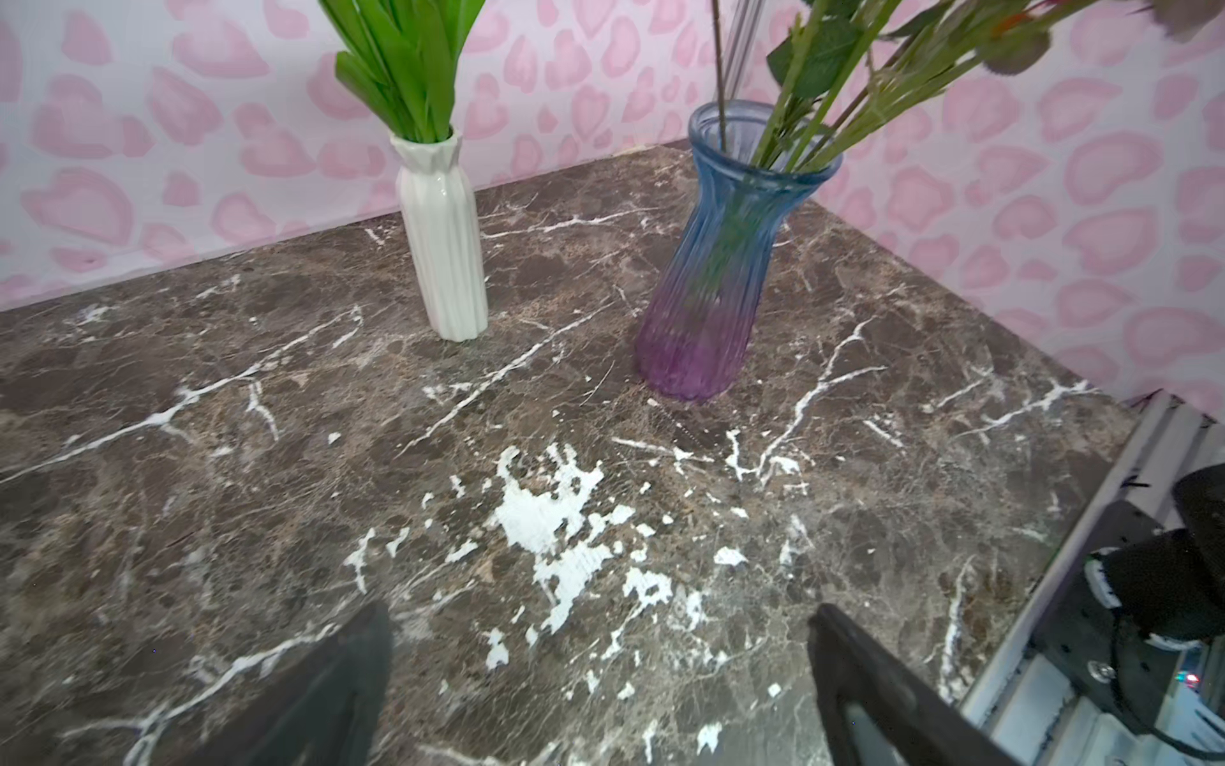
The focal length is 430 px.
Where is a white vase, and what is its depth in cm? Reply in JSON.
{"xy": [431, 182], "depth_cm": 32.2}
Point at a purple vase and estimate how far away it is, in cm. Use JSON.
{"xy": [691, 344], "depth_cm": 37.1}
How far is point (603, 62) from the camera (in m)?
0.644
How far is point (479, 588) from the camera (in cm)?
30.8
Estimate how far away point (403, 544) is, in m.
0.321
